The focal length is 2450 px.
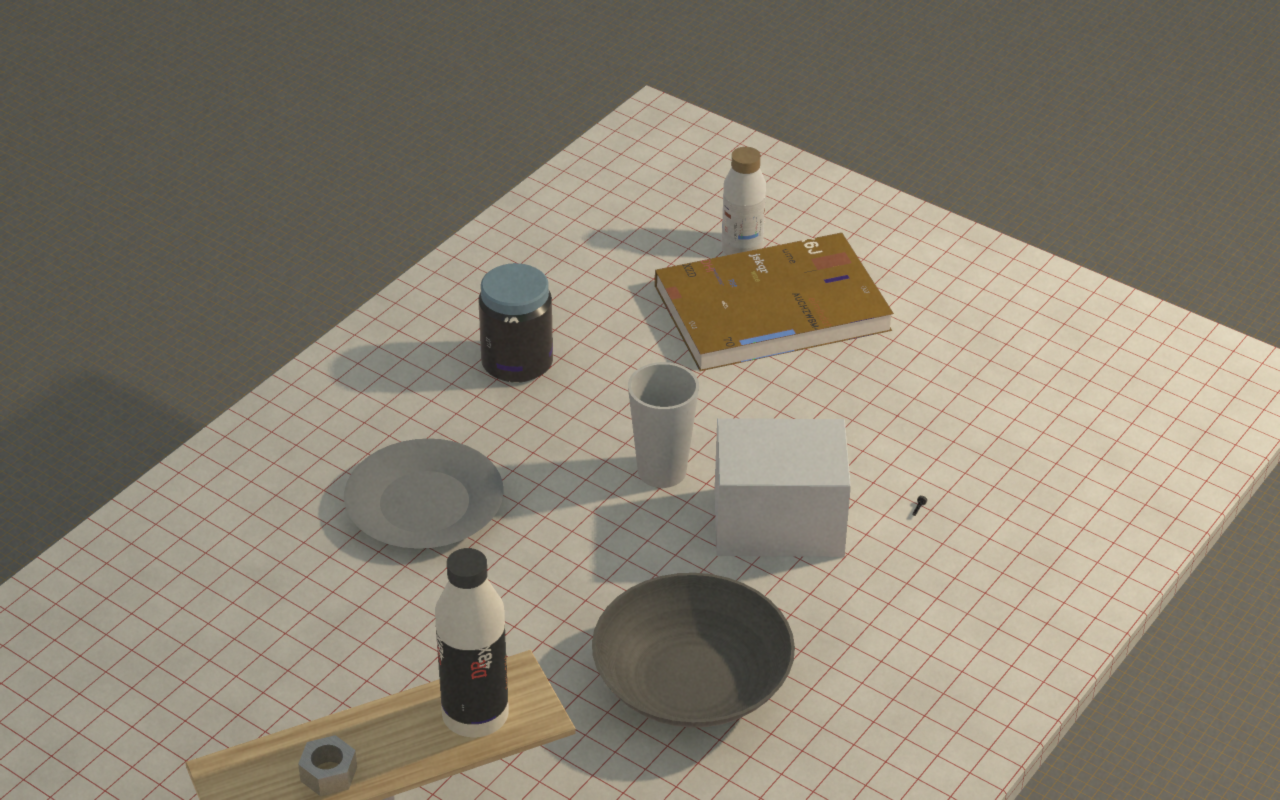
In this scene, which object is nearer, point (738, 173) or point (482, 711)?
point (482, 711)

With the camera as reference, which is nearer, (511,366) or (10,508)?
(511,366)

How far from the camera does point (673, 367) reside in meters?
2.284

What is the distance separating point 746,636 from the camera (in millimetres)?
2155

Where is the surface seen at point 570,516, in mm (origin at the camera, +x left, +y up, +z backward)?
(65, -109, -2287)

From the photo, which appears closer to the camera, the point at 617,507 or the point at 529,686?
the point at 529,686

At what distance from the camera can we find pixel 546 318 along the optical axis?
238.9 centimetres

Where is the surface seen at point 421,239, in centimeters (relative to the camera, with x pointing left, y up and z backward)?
(32.7, 24.0, -366.9)

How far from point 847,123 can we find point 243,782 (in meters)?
2.249

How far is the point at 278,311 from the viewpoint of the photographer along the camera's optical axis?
11.614 ft

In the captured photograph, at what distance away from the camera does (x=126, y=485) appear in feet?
10.712

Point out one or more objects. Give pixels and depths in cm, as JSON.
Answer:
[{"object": "bottle", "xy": [743, 203], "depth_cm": 252.9}, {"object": "bowl", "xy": [693, 649], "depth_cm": 215.6}]

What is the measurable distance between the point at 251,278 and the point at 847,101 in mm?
1015

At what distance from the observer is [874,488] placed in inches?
91.25

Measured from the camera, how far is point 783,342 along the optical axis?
2456 mm

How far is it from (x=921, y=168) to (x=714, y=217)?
48.94 inches

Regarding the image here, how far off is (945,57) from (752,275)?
64.22 inches

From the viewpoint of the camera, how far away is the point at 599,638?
211.8cm
